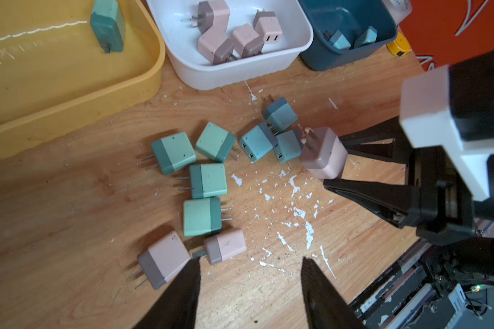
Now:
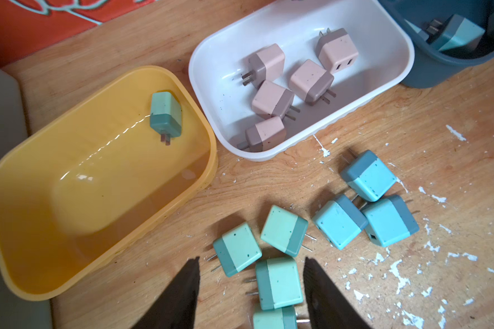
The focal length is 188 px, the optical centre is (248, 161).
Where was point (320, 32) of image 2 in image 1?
[257, 10]
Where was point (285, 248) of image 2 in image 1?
[216, 153]
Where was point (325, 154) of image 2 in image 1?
[253, 98]
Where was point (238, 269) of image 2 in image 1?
[174, 166]
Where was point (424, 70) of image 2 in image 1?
[319, 56]
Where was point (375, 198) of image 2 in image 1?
[283, 128]
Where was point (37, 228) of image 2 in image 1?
out of view
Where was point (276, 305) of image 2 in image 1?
[205, 194]
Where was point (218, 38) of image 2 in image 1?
out of view
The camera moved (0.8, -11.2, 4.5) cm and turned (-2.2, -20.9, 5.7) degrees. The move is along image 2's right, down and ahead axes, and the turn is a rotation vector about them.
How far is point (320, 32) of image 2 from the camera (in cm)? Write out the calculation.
Same point in image 1: (257, 10)
Lens distortion: small, but non-square pixels can throw off triangulation
Depth by eye ~ 28.1 cm
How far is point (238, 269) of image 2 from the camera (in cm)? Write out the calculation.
Same point in image 1: (174, 166)
Lens distortion: small, but non-square pixels can throw off triangulation
Depth by eye ~ 20.7 cm
